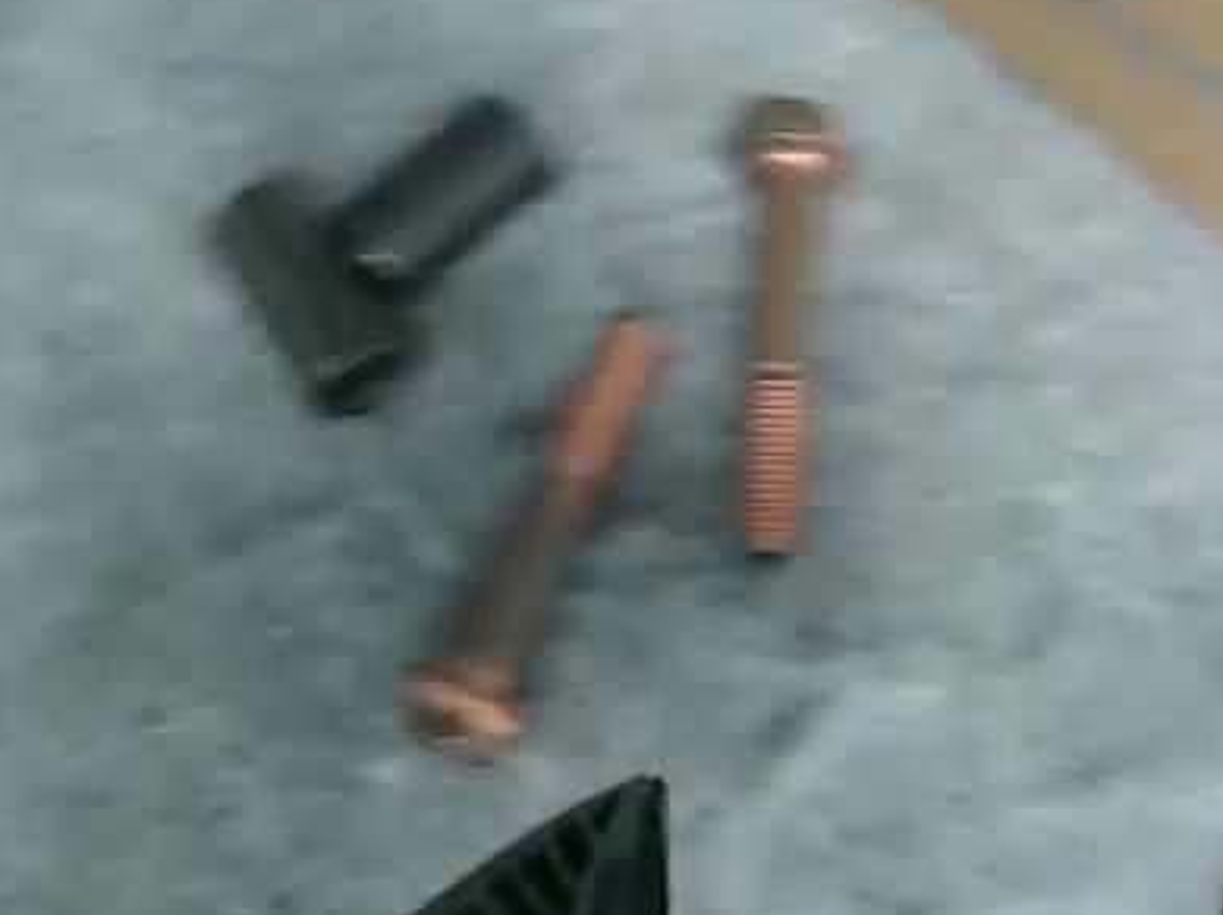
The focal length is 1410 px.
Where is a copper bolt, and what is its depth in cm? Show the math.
Pixel: (790, 146)
Edge pixels: (790, 552), (794, 99)
Apparent size = √((794 − 790)² + (552 − 99)²) = 453 px
Actual size ≈ 7.4 cm
Depth = focal length × actual size / apparent size = 1410 × 7.4 / 453 = 23.0 cm
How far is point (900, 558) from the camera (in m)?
0.22
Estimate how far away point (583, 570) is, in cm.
21.7
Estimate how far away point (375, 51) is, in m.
0.24
